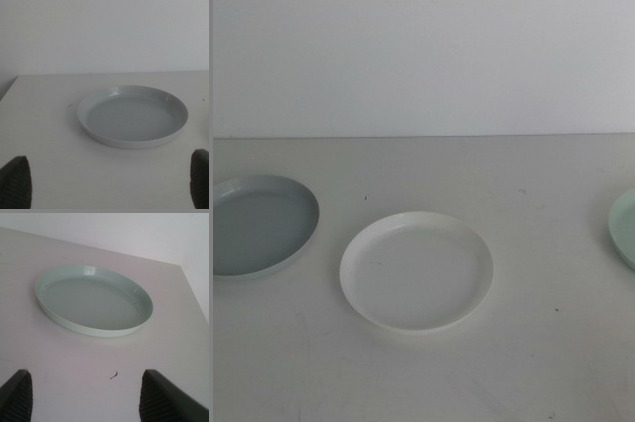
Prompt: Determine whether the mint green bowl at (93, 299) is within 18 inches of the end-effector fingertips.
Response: yes

